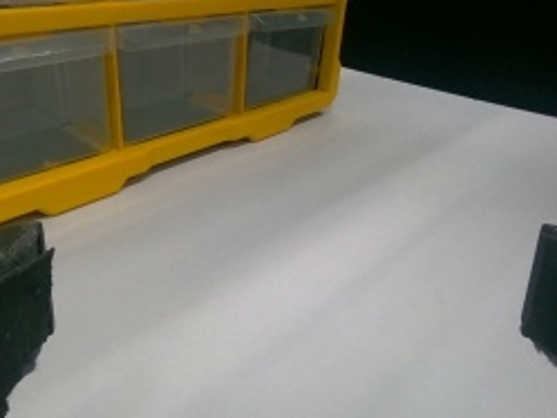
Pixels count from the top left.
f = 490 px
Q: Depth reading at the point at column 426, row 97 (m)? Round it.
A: 0.58
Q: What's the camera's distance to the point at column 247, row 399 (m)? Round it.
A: 0.19
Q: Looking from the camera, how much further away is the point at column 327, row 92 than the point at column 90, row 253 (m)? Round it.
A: 0.23
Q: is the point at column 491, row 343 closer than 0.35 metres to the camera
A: Yes.
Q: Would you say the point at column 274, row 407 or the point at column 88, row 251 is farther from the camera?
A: point at column 88, row 251
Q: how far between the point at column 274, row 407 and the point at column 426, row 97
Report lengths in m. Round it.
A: 0.48
